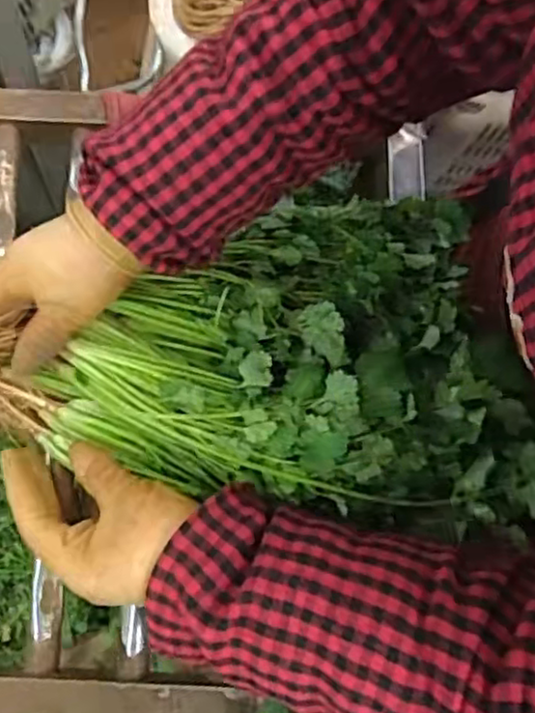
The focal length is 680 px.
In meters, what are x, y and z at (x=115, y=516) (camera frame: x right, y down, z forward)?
(-0.087, 0.089, 0.376)

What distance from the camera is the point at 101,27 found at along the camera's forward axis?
156.3 centimetres

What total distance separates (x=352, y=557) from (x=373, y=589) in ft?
0.064

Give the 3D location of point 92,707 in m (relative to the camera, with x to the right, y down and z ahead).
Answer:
(-0.110, 0.216, 0.413)

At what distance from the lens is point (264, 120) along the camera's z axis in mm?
354

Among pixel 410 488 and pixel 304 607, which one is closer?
pixel 304 607

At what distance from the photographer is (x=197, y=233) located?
0.387 m

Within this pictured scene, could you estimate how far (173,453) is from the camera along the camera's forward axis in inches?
16.45

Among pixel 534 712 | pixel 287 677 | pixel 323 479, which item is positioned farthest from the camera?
pixel 323 479

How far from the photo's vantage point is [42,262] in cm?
38.1

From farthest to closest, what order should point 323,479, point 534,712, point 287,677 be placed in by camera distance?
point 323,479, point 287,677, point 534,712

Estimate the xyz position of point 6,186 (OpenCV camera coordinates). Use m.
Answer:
(-0.199, -0.128, 0.493)

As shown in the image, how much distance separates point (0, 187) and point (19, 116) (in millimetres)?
57

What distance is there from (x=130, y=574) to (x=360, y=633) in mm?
121

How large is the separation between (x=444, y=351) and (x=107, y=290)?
215mm

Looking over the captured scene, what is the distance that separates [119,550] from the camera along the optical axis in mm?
357

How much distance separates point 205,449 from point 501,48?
26.2cm

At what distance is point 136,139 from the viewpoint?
364mm

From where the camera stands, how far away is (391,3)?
1.097 feet

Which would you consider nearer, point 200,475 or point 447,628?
point 447,628

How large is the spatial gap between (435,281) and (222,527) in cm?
23.3

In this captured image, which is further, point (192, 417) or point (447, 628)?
point (192, 417)

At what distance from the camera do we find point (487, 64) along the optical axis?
0.348 metres
